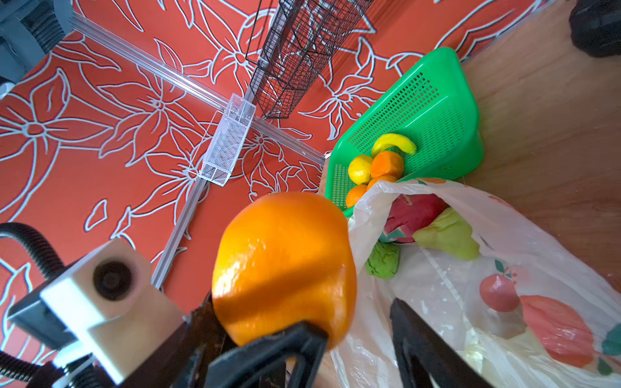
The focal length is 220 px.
**Question:** how far sideways is the dragon fruit at column 413, row 212 from the tool tip
(a) right by 0.185m
(b) left by 0.185m
**Answer:** a

**Question:** What distance along the pointing axis separates the jaws from the bumpy green fruit at column 382, row 261?
(a) 0.244m
(b) 0.126m
**Answer:** a

**Question:** Need the left-right offset of the bumpy green fruit at column 382, row 261 wrt the fingertips.
(a) left by 0.153m
(b) right by 0.153m
**Answer:** b

